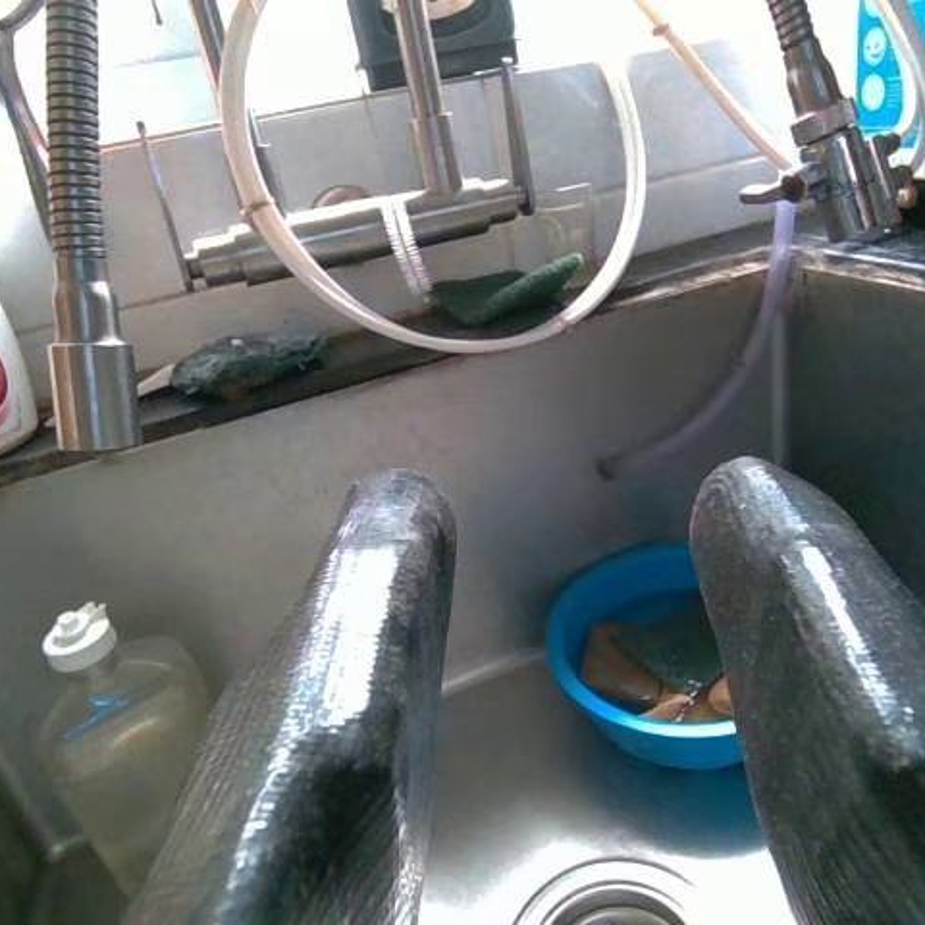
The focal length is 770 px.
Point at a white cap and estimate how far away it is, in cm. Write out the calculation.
Position in the image: (79, 640)
Edge pixels: (67, 613), (89, 665)
Size in the image = √((89 − 67)² + (665 − 613)²) = 56 px
True size ≈ 2.5 cm
Depth = focal length × true size ÷ size in the image = 770 × 2.5 ÷ 56 = 34.4 cm
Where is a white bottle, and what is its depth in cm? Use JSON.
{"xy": [122, 731], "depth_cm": 34.1}
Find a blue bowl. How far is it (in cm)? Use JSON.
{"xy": [602, 596], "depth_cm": 47.9}
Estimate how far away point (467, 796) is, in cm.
41.5
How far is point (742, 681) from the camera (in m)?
0.085
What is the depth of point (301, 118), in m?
0.411
